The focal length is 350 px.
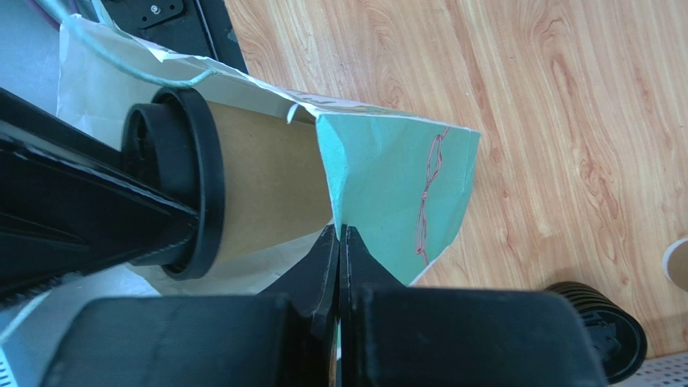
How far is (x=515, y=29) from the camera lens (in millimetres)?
408

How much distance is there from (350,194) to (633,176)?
44.2 cm

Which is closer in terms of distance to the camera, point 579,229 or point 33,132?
point 33,132

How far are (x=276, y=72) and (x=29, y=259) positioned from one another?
0.384 metres

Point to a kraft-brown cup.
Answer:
(258, 185)

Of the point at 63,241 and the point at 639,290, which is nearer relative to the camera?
the point at 63,241

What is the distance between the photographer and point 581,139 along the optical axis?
1.358ft

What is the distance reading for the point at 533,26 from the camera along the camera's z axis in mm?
405

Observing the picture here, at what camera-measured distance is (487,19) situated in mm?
409

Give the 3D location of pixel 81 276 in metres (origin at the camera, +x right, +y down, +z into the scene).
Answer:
(-0.084, 0.027, 0.112)

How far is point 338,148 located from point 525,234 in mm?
387

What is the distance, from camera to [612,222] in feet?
1.382

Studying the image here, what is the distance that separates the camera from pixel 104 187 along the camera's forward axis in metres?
0.108

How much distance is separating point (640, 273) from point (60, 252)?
56.4 cm

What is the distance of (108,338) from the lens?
1.24 inches

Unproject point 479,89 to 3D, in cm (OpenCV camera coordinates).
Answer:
(17.0, -12.5, 41.9)

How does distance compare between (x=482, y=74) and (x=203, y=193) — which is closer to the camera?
(x=203, y=193)

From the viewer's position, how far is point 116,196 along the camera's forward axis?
0.365ft
